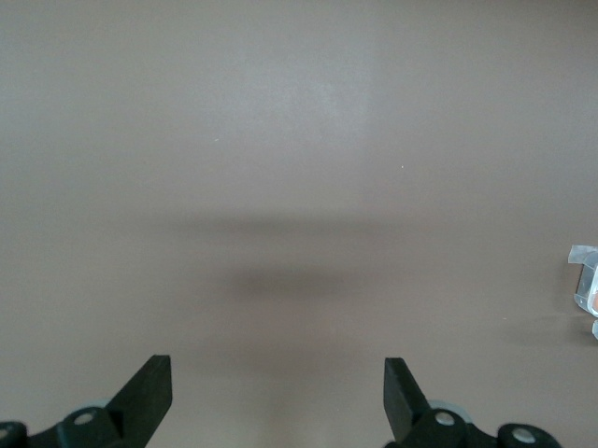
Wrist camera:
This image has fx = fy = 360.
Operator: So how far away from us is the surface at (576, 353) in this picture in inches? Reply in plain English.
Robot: Around 24.0 in.
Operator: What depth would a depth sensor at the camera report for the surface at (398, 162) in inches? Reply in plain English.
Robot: Close to 21.2 in.
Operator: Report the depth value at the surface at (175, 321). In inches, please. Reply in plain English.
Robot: 22.9 in.
